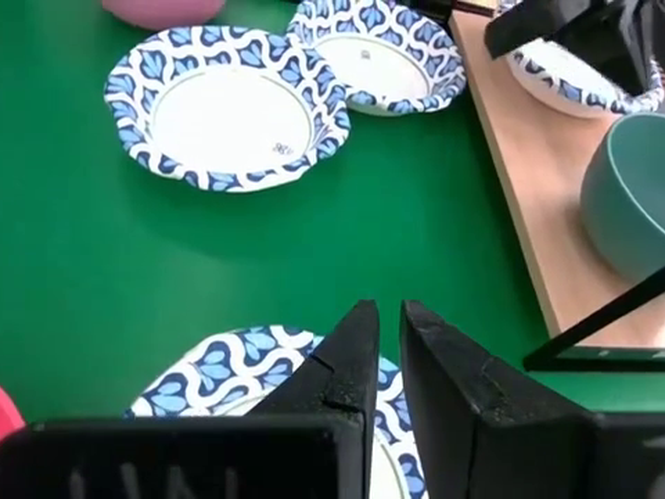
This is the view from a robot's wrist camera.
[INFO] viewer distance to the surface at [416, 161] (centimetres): 42
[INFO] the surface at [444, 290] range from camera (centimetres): 35
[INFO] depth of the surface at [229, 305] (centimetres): 31
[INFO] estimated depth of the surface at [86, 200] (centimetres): 33
